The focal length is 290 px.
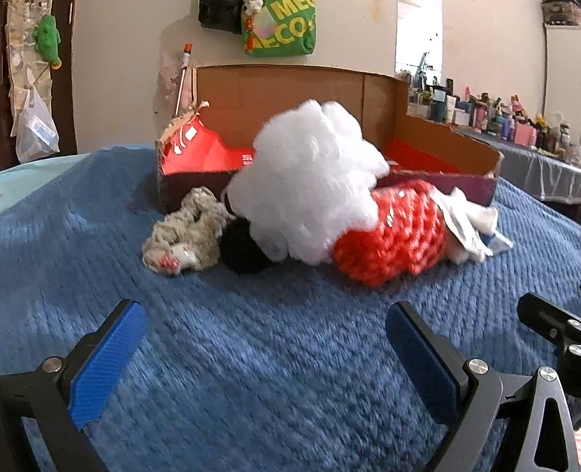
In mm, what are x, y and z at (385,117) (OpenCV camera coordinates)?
(177, -211, 478)

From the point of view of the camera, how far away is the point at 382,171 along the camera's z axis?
15.0 cm

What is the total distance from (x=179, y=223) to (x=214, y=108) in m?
0.314

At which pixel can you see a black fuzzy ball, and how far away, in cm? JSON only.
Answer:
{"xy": [243, 248], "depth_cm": 17.5}

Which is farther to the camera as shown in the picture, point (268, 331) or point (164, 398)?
point (268, 331)

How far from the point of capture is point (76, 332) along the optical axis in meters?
0.109

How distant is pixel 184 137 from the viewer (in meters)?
0.324

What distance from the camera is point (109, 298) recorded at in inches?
5.35

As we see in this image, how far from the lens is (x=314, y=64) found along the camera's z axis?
4.052 ft

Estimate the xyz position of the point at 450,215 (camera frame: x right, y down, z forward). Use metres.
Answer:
(0.110, -0.013, 0.178)

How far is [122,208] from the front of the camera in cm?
23.3

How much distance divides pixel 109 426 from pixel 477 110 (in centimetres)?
174.1

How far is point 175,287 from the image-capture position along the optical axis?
154 millimetres

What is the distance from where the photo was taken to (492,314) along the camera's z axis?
0.145 metres

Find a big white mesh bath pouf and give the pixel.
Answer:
(308, 183)

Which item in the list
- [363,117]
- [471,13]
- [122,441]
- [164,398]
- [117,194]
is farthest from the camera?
[471,13]

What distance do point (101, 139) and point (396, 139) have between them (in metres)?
1.504

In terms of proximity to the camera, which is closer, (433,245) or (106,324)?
(106,324)

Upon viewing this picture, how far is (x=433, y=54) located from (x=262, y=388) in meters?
1.737
